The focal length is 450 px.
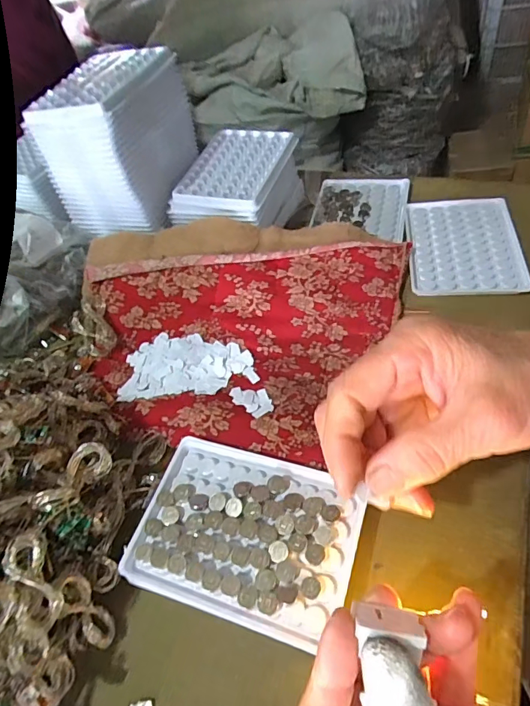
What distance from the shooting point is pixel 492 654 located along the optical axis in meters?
0.228

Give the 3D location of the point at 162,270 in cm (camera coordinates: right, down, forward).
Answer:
(-9.1, -7.3, 39.8)

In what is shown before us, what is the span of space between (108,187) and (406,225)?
11.43 inches

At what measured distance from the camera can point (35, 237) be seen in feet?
1.370

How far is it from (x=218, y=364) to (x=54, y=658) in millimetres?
215

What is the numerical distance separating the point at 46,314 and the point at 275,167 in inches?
10.23

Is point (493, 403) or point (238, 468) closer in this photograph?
point (493, 403)

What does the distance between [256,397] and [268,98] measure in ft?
4.295

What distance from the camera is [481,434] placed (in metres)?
0.178

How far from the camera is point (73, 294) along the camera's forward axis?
431 mm

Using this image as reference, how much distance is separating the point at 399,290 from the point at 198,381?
18.9 centimetres

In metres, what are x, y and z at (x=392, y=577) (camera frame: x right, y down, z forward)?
(0.074, 0.131, 0.261)

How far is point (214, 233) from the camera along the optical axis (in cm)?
40.3

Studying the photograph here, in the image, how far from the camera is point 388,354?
0.628ft

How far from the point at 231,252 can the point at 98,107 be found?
15.1 cm

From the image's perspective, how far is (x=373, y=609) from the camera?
184 mm

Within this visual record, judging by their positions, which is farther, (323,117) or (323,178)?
(323,117)

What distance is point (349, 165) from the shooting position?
64.16 inches

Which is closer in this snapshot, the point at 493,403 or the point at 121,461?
the point at 493,403

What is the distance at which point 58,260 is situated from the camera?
0.439 m

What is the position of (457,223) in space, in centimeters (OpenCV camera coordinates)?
(18.9, -12.7, 44.7)

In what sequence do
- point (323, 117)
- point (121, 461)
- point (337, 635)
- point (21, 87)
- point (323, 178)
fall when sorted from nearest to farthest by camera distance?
point (337, 635) < point (121, 461) < point (323, 178) < point (21, 87) < point (323, 117)

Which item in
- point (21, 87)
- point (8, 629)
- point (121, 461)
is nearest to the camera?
point (8, 629)
